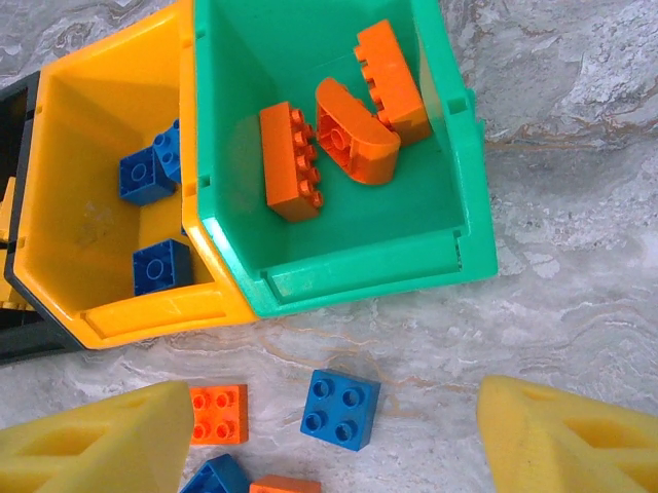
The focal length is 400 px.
> Would you be wrong to say the yellow-orange container seen at x=94, y=205 is in neither the centre nor the left of the picture?
Yes.
> With the camera turning leftward, would whatever is at the centre of the current view leave the shot later or earlier than the orange square lego seen at x=218, y=414?
Earlier.
> To drag the blue square lego seen at x=339, y=410 away from the orange square lego seen at x=218, y=414, should I pull it rightward in the picture?
Yes.
